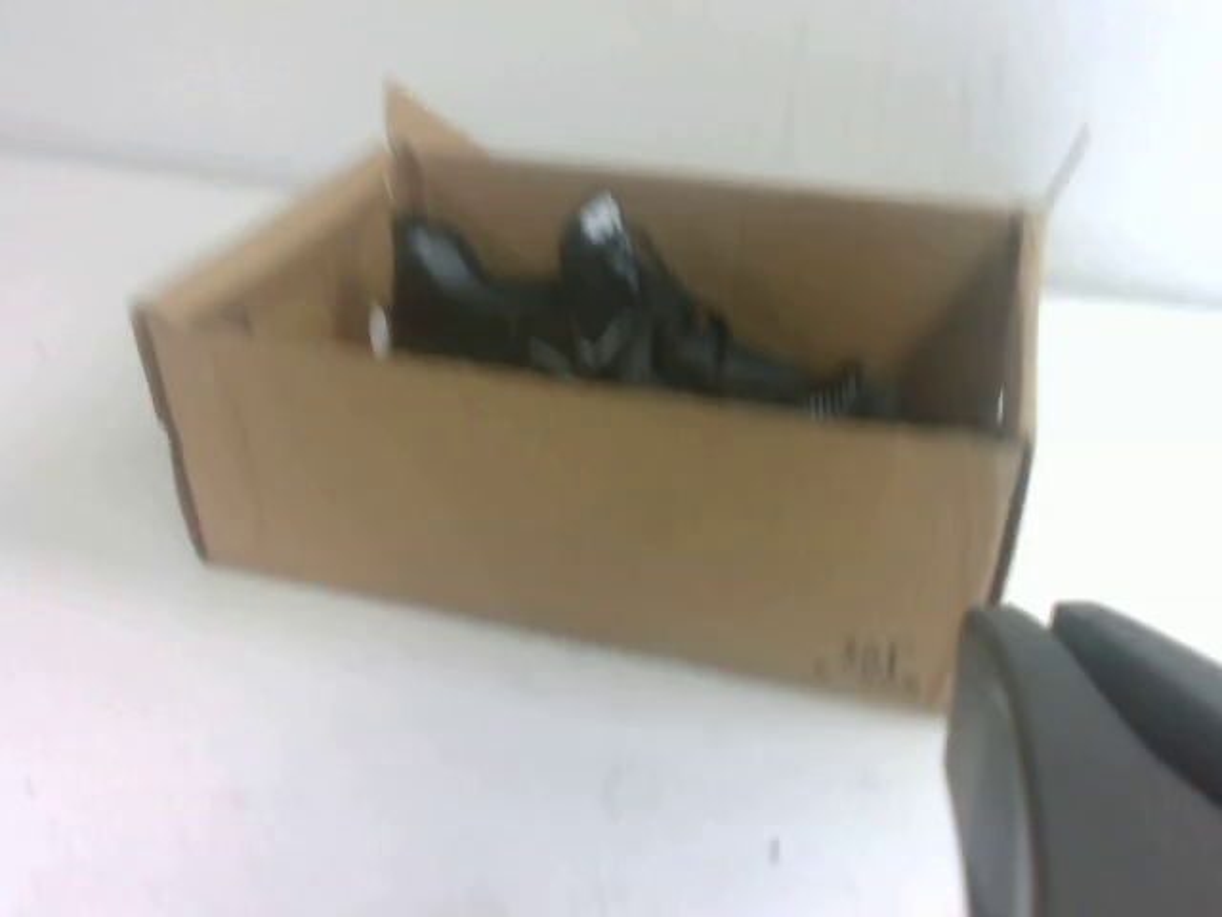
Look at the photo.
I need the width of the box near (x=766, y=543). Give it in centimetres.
31.7 cm

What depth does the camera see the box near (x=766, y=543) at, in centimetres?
40.0 cm

